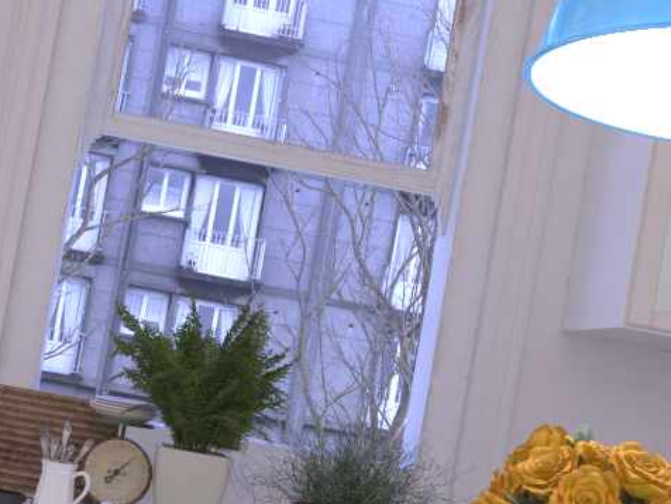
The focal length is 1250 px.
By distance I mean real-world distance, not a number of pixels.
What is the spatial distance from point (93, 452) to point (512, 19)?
64.9 inches

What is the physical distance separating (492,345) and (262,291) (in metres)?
3.37

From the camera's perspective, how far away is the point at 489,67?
3449 millimetres

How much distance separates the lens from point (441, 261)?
11.4ft

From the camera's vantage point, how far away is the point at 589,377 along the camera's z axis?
3391 millimetres

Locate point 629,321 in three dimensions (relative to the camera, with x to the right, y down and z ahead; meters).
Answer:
(0.68, 0.16, 3.00)

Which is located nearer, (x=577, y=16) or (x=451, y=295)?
(x=577, y=16)

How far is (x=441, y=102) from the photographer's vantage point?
11.6ft

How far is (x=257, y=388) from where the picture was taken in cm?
265

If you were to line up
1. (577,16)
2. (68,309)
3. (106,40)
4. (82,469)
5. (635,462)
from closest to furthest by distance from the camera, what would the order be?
(635,462) < (577,16) < (82,469) < (106,40) < (68,309)

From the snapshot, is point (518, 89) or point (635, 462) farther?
point (518, 89)

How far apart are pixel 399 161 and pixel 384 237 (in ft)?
10.7

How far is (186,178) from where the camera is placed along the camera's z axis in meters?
6.59

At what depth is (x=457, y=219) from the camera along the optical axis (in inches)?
134

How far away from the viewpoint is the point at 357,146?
3482 millimetres

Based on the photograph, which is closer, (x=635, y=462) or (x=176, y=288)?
(x=635, y=462)

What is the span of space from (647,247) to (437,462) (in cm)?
79

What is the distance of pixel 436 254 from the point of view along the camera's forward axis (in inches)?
139

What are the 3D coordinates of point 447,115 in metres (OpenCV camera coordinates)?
(0.30, -0.37, 3.53)

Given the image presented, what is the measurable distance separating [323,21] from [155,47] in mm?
467

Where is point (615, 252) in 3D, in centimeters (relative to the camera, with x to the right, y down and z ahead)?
(67, 0, 313)

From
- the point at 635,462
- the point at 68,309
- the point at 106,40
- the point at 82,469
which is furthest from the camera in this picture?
the point at 68,309

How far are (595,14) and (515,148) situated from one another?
1922 mm
